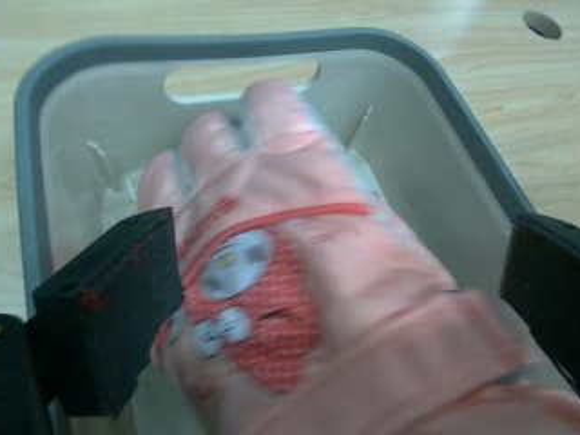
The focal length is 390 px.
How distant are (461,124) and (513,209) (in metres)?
0.052

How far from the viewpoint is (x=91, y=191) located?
208 millimetres

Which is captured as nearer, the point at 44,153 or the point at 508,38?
the point at 44,153

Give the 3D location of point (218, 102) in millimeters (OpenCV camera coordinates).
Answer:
(-39, -62, 215)

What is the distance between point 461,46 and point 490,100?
0.071 metres

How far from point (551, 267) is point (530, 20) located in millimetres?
477

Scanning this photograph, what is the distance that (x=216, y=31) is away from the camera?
31.7cm

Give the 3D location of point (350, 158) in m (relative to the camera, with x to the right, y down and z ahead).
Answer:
(0.043, -0.042, 0.278)

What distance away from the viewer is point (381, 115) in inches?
9.76

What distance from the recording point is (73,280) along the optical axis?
63 mm

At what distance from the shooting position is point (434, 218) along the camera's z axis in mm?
224

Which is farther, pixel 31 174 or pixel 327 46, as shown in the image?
pixel 327 46

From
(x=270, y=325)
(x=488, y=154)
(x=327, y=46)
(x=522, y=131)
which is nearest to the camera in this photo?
(x=270, y=325)

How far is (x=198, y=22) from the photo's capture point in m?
0.318

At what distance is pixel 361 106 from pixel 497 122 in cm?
15.8

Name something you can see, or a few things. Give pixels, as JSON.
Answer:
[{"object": "glove", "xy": [301, 272]}]

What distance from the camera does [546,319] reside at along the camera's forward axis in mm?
75

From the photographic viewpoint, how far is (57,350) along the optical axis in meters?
0.064
